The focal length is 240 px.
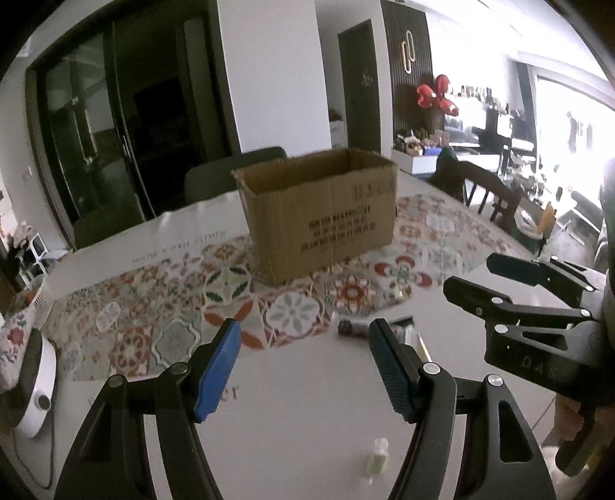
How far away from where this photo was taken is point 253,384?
9.54 inches

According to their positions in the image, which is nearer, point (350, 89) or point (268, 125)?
point (268, 125)

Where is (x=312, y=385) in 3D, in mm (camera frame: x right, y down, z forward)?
(8, 137, 236)

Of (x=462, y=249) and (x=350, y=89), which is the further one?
(x=350, y=89)

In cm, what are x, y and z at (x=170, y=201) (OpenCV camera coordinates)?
(-98.0, -43.5, 148.3)

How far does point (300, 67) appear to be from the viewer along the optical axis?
1.095 meters

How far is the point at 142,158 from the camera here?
4.002 ft

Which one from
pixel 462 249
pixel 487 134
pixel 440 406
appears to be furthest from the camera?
pixel 487 134

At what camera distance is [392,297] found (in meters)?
0.316

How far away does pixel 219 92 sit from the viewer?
1.060 m

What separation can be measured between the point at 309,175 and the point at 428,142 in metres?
2.493

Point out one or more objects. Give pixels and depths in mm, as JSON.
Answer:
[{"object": "bench", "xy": [307, 404], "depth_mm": 219}]

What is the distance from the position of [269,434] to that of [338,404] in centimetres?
7.9

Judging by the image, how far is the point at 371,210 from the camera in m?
0.350

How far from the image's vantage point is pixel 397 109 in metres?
2.117

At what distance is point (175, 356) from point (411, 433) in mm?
307

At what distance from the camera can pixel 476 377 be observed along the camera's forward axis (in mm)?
201

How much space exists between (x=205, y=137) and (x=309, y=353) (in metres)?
1.581
